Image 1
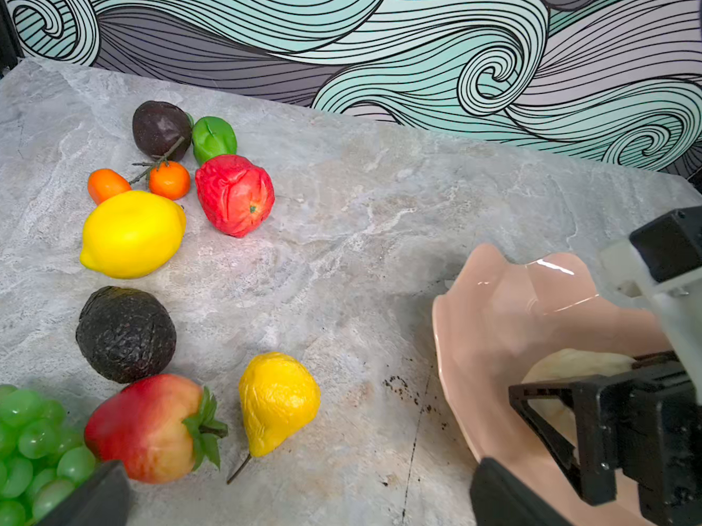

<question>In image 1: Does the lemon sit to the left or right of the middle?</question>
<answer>left</answer>
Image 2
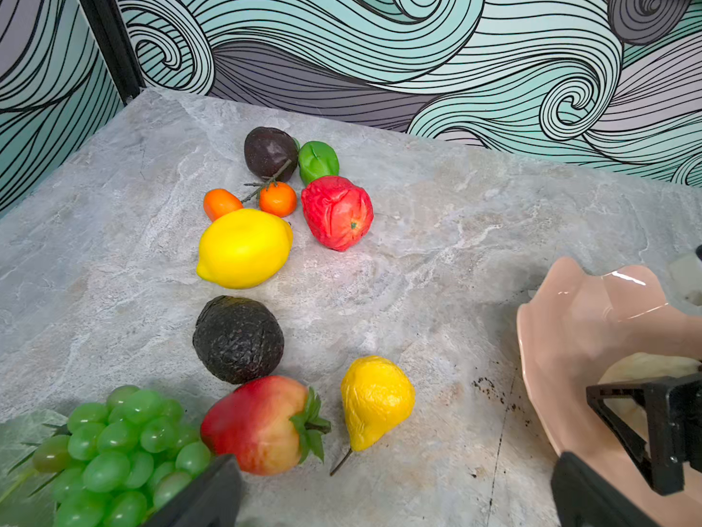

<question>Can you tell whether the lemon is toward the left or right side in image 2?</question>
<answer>left</answer>
